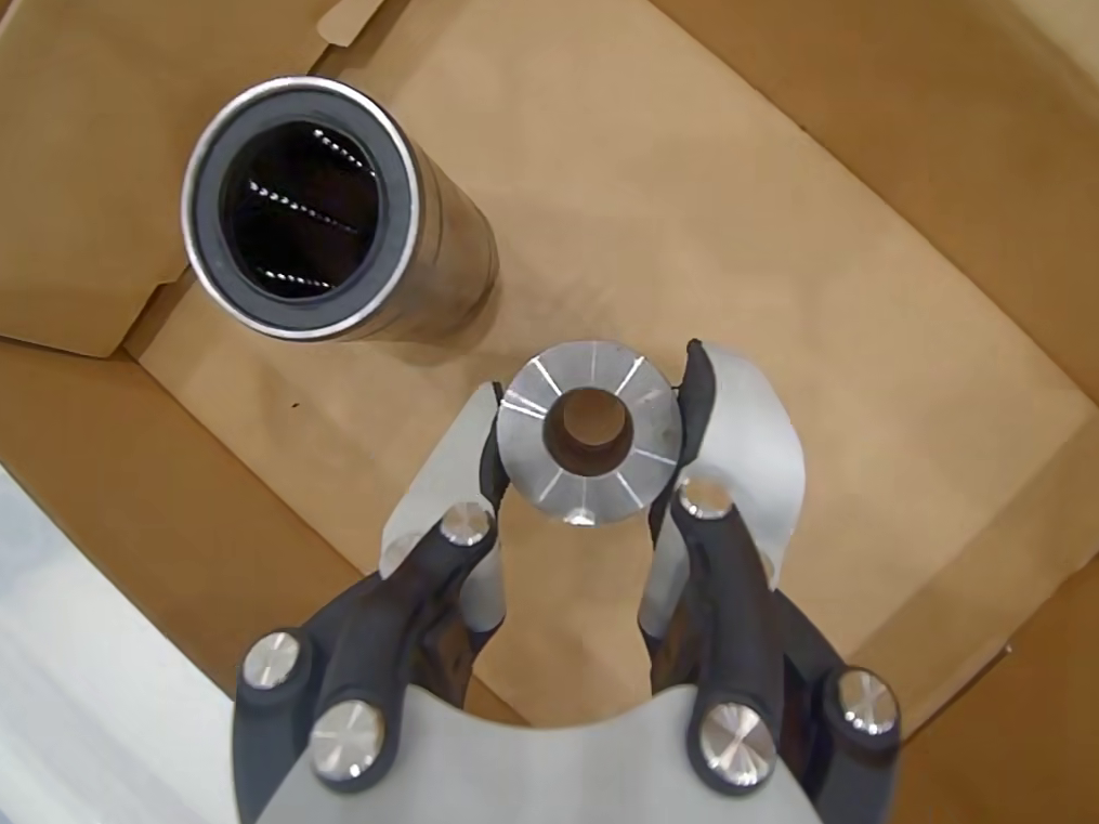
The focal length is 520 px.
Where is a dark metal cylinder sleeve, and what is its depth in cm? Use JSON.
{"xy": [319, 226], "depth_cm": 11.5}
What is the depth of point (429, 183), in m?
0.102
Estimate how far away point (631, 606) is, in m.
0.167
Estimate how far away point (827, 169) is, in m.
0.145
